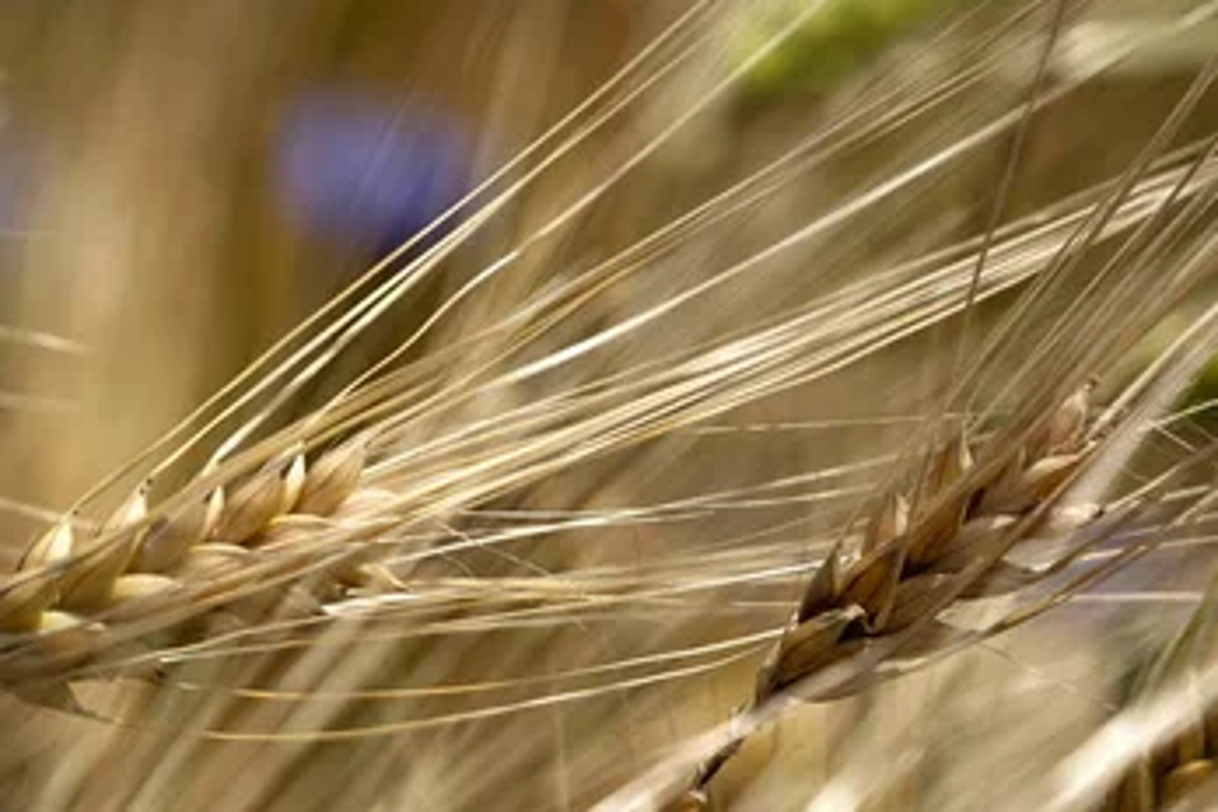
7.3 centimetres wide hole, the blue cornflower located at column 369, row 169 pass or not
Return a boolean.
=> True
